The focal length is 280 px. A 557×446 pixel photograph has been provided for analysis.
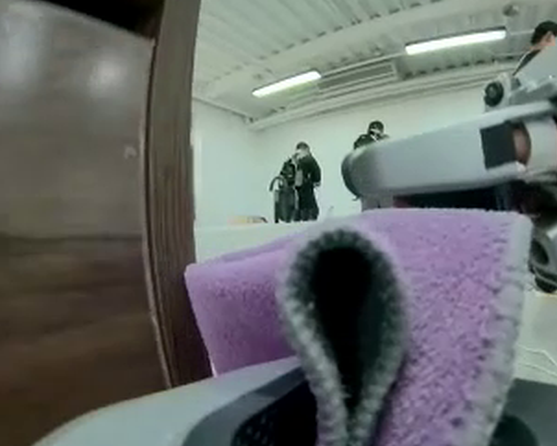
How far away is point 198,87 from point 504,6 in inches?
184.69

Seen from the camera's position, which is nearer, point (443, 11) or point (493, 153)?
point (493, 153)

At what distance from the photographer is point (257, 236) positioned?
1.349 metres

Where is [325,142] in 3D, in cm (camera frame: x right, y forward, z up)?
(81.5, 486.0, 145.6)

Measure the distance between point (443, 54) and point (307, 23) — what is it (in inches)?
82.22

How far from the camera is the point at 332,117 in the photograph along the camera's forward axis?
4.751 m

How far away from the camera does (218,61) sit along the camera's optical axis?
3.883 metres

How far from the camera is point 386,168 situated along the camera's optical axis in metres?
0.110

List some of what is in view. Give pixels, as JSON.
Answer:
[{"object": "cloth", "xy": [426, 323]}]

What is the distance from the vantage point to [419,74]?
12.117ft

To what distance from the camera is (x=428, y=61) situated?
3463 mm

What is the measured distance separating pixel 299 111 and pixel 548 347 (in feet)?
16.351

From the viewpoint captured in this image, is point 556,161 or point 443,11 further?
point 443,11

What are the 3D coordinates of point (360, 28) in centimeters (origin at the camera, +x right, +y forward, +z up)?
(89.9, 288.2, 240.2)

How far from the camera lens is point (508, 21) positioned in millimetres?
2144

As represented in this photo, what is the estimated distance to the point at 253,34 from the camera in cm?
322.3

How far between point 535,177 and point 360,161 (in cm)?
8.5

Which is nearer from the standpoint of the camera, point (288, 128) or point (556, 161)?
point (556, 161)
